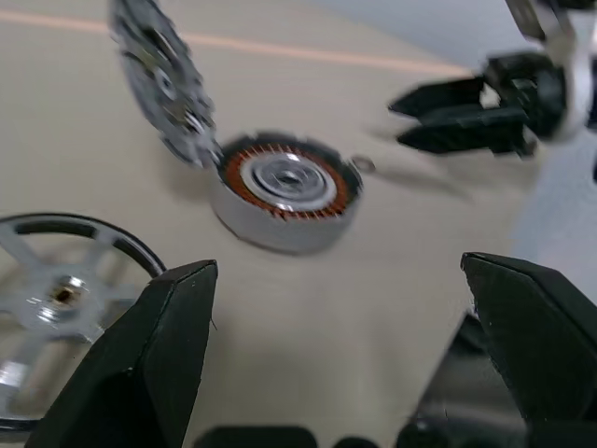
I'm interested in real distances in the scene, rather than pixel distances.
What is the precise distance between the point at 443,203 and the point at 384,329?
13.5 cm

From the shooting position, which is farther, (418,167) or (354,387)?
(418,167)

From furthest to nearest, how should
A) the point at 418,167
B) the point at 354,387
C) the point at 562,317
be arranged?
the point at 418,167, the point at 354,387, the point at 562,317

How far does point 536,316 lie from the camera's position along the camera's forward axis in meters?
0.07

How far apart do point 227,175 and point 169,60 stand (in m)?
0.06

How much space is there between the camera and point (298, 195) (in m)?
0.20

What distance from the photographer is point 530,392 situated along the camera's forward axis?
74 millimetres

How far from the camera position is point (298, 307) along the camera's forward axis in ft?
0.58

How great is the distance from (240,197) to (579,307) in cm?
14.2

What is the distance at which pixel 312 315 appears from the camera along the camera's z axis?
0.18 m

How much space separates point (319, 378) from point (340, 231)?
82 mm

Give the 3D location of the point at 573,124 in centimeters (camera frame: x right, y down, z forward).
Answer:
(17.7, -6.6, 23.4)

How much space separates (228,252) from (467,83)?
205 millimetres

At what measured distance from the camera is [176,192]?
0.21 m

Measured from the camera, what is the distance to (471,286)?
101 mm

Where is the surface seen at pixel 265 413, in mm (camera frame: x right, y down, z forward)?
(-12, 70, 138)

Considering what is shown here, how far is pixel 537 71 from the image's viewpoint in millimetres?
227

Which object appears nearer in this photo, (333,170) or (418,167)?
(333,170)

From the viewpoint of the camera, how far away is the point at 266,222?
183 mm

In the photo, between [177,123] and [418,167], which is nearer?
[177,123]

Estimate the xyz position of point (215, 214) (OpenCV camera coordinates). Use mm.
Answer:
(-46, -7, 207)

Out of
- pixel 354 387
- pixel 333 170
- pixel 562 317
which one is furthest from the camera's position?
pixel 333 170

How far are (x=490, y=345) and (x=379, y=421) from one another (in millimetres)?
79
